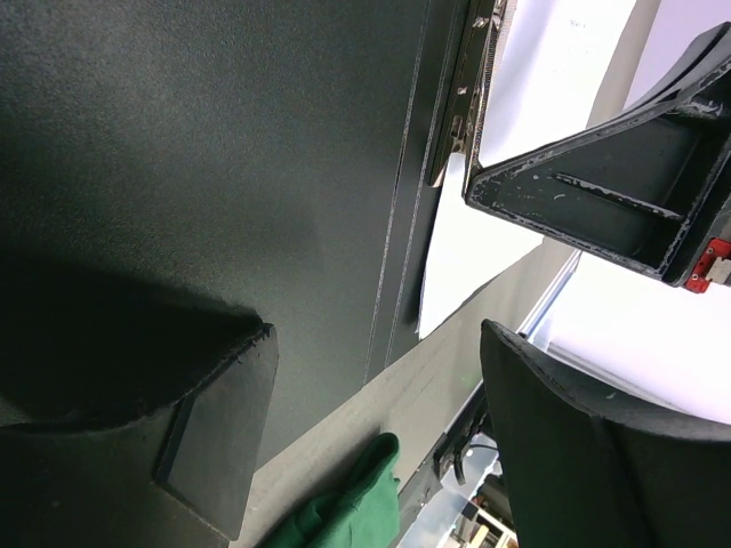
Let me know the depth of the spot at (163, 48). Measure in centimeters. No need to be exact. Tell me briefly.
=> The depth is 9 centimetres.
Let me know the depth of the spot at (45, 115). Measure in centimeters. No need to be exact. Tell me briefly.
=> The depth is 8 centimetres.
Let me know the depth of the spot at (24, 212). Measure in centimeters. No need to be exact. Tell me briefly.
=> The depth is 8 centimetres.
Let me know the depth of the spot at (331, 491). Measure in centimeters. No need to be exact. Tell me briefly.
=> The depth is 27 centimetres.
